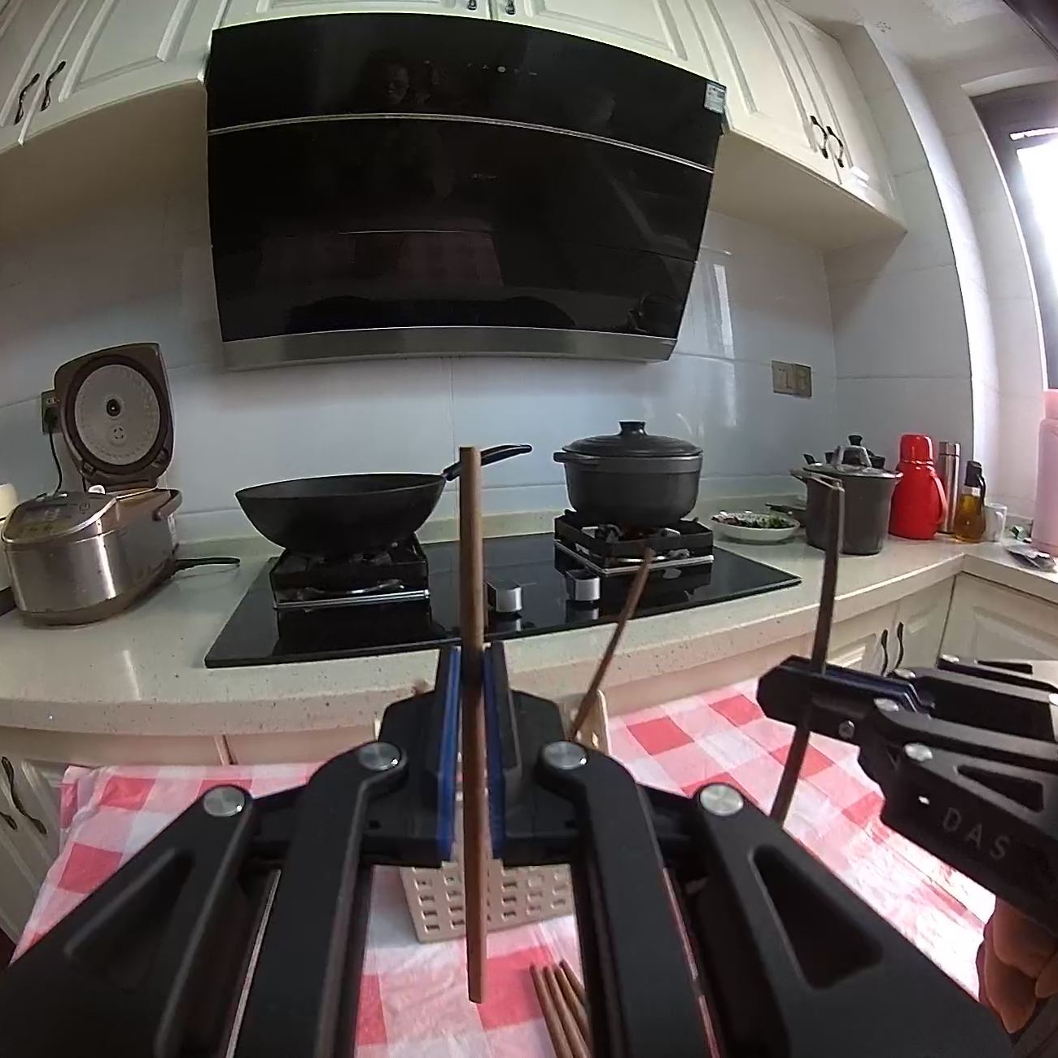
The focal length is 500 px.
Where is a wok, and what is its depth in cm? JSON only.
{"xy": [345, 512], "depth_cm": 59.9}
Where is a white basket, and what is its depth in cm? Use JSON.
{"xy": [526, 894], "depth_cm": 25.7}
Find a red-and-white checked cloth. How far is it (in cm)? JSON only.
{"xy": [716, 736], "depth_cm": 46.2}
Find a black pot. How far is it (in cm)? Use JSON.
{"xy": [639, 479], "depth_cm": 70.3}
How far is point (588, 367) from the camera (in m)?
1.047
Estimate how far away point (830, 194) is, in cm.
75.9
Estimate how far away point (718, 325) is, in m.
1.101
